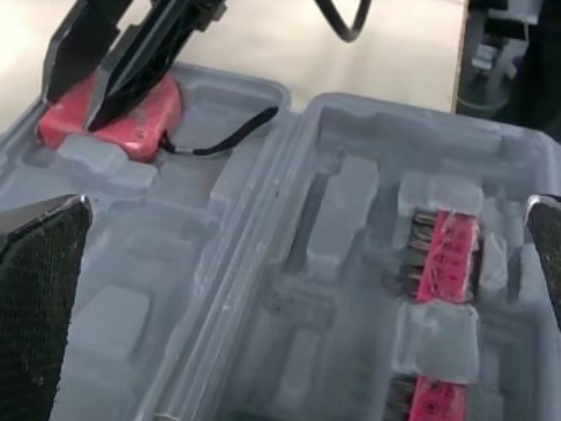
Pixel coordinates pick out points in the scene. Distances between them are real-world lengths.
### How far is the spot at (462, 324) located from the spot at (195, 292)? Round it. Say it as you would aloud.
four inches

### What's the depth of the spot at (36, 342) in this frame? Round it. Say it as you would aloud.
three inches

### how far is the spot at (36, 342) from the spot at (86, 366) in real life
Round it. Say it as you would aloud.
six inches

